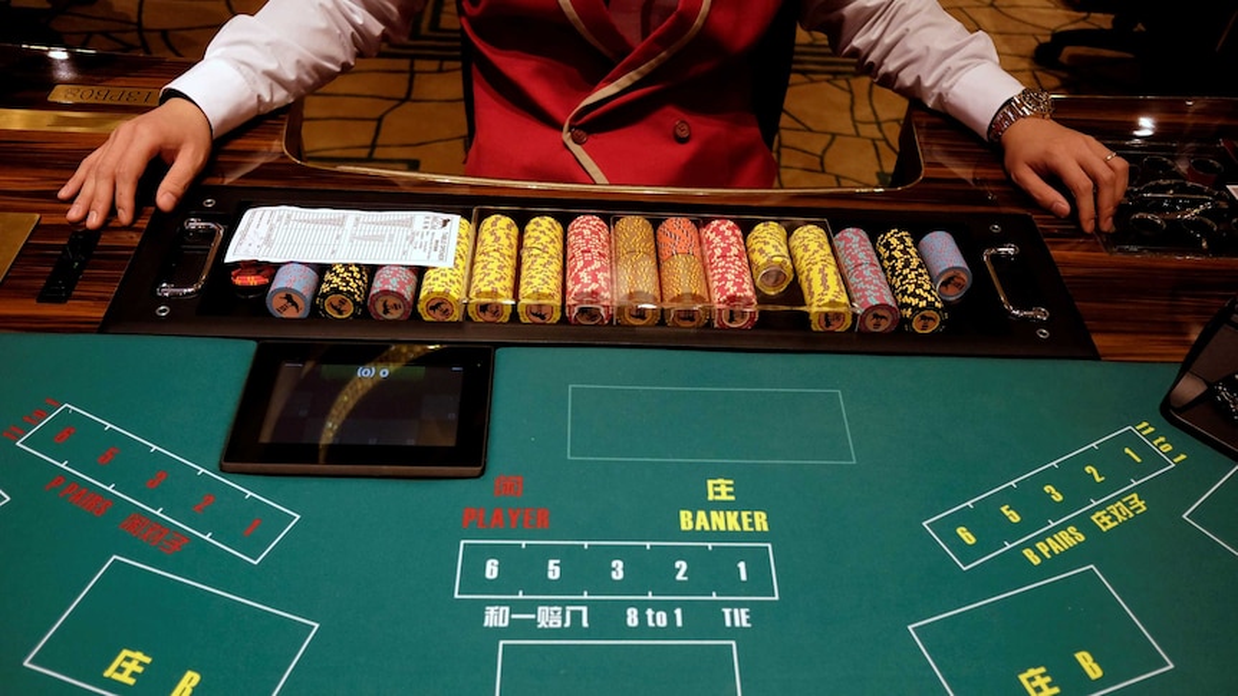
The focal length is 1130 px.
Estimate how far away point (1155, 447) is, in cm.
107.3
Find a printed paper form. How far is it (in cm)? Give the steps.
Pixel: (345, 237)
Endpoints: (233, 234), (454, 237)
Size in pixels = √((454 - 233)² + (237 - 234)²) = 221 px
Actual size ≈ 22.9 cm
Distance from the camera = focal length · actual size / size in pixels = 1130 · 22.9 / 221 = 117.1 cm
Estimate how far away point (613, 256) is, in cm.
117.6
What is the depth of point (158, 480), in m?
0.982
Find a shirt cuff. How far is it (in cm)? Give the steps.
Pixel: (216, 95)
Endpoints: (185, 72), (247, 119)
Size in pixels = √((247 - 185)² + (119 - 72)²) = 78 px
Actual size ≈ 8.8 cm
Distance from the camera = focal length · actual size / size in pixels = 1130 · 8.8 / 78 = 127.5 cm
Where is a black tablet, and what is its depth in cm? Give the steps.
Pixel: (364, 411)
Endpoints: (234, 419), (487, 405)
Size in pixels = √((487 - 234)² + (419 - 405)²) = 253 px
Actual size ≈ 23.4 cm
Distance from the camera = focal length · actual size / size in pixels = 1130 · 23.4 / 253 = 104.5 cm
